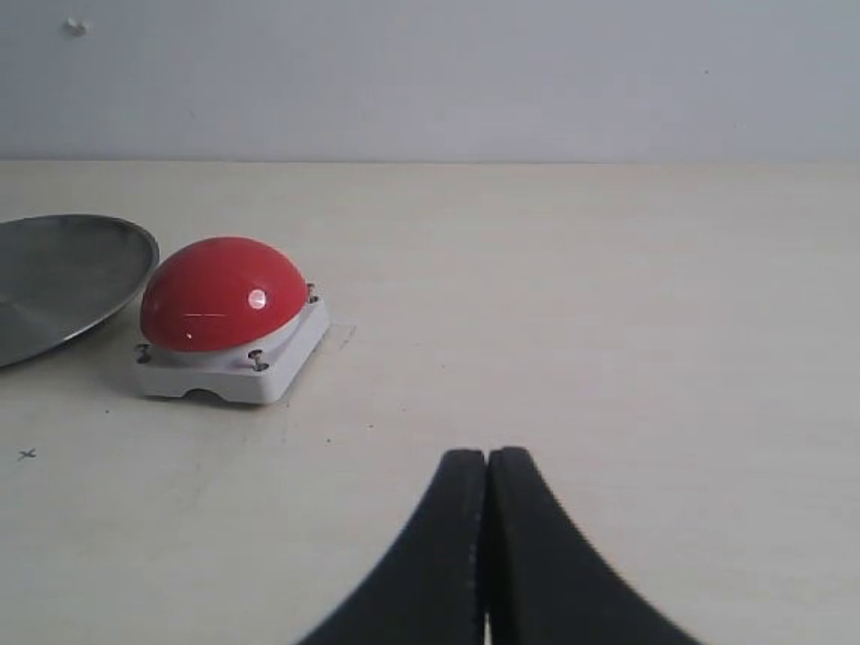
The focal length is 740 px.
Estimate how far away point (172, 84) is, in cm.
68.9
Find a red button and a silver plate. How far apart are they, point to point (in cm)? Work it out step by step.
Red button: at (226, 292), depth ~ 39.8 cm
Silver plate: at (71, 269), depth ~ 54.8 cm
Gap in the image plane ~ 16.4 cm
Depth gap = 54.8 - 39.8 = 15.0 cm
Distance = sqrt(gap in the image plane**2 + depth gap**2) = sqrt(16.4**2 + 15.0**2) = 22.2 cm
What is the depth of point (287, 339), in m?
0.415
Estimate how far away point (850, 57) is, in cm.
60.5
